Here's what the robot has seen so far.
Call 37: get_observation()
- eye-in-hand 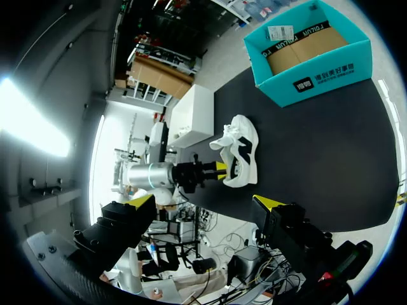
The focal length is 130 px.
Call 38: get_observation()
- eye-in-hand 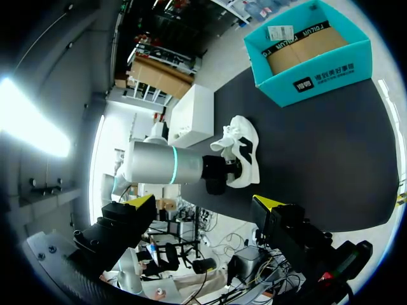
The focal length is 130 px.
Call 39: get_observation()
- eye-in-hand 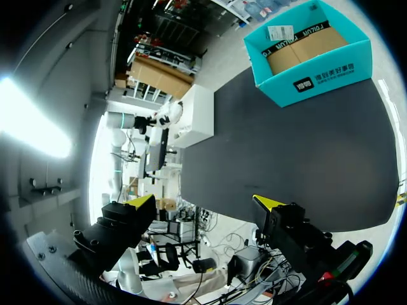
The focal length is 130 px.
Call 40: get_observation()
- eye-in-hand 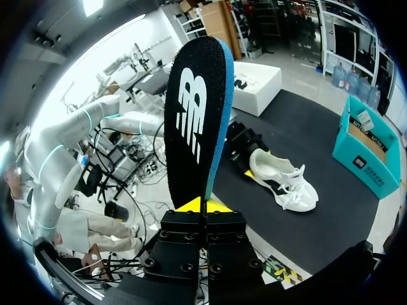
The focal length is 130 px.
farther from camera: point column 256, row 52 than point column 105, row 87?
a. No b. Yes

b

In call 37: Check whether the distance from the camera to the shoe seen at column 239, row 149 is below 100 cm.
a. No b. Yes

b

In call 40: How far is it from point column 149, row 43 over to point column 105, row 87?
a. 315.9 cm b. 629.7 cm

a

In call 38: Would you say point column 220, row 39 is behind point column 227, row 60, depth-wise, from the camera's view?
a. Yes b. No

a

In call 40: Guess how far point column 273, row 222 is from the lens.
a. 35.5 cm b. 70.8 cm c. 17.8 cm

a

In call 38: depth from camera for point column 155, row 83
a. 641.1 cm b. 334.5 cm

b

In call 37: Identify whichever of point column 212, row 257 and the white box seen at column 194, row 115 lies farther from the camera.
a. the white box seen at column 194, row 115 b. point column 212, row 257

b

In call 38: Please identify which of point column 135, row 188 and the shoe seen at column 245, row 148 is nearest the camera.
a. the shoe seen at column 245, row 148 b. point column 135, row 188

a

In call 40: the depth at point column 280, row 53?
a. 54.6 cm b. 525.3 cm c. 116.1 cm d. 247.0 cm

d

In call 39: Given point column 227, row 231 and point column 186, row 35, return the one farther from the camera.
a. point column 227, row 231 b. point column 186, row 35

b

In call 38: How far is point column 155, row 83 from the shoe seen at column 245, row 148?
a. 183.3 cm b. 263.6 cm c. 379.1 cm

c

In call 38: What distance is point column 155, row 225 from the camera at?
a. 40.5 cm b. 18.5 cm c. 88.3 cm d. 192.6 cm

d

